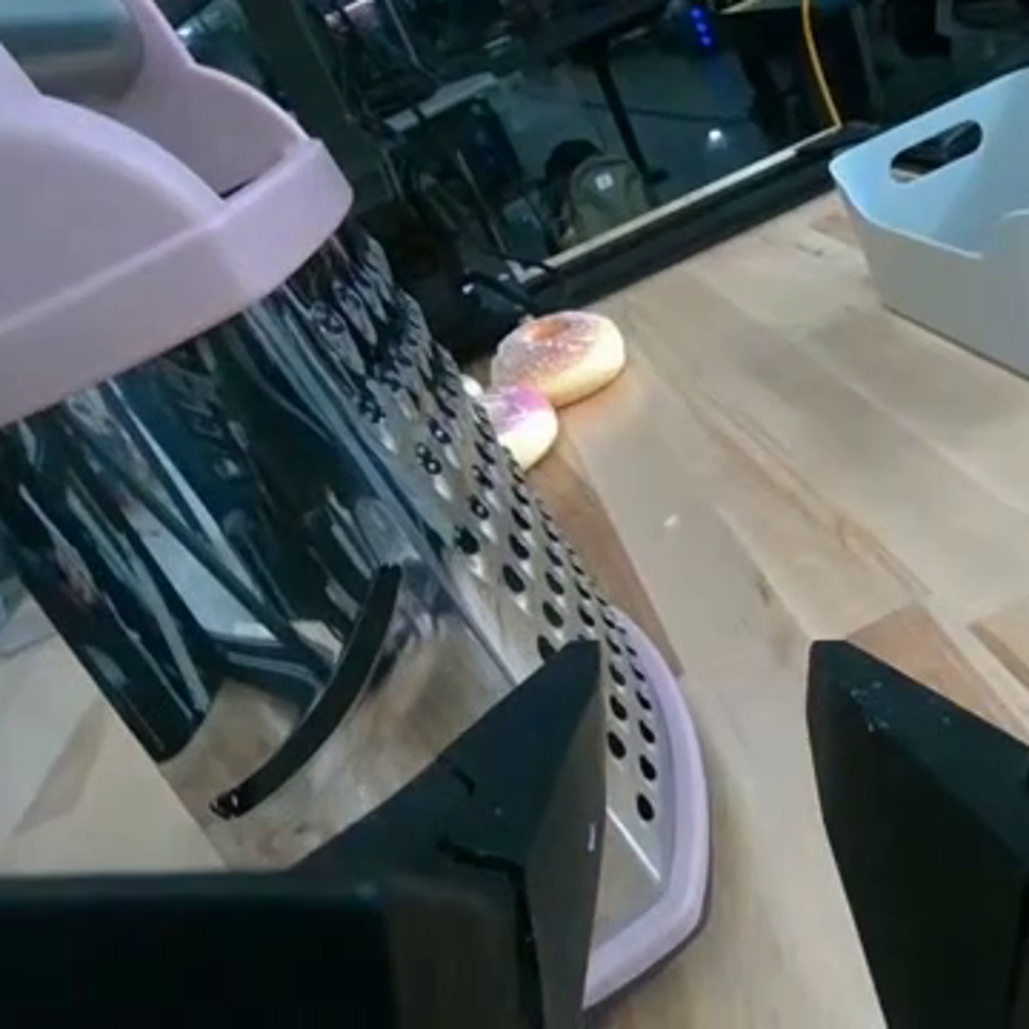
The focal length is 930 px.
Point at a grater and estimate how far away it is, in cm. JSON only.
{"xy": [132, 332], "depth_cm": 15.4}
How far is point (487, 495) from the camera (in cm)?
22.2
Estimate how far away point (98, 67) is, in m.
0.203
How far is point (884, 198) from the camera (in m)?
0.522
